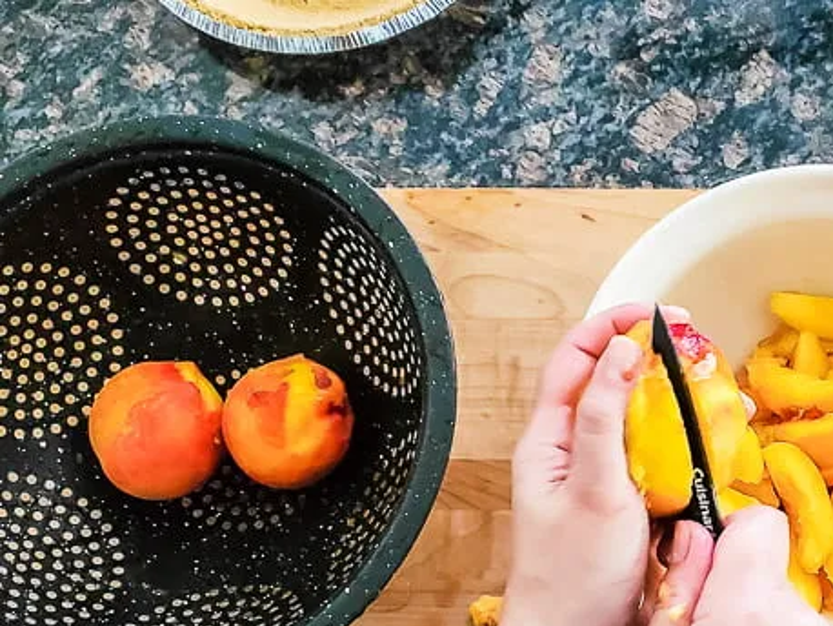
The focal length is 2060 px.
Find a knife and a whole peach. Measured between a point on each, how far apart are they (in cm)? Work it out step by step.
Knife: pixel (693, 434), depth ≈ 88.0 cm
Whole peach: pixel (666, 423), depth ≈ 88.2 cm
Difference in the image plane ≈ 1.3 cm
Depth difference = 88.2 - 88.0 = 0.2 cm
Distance = sqrt(difference in the image plane^2 + depth difference^2) = sqrt(1.3^2 + 0.2^2) = 1.3 cm
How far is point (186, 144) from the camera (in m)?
0.920
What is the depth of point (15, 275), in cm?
96.9
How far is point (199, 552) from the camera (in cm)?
100.6
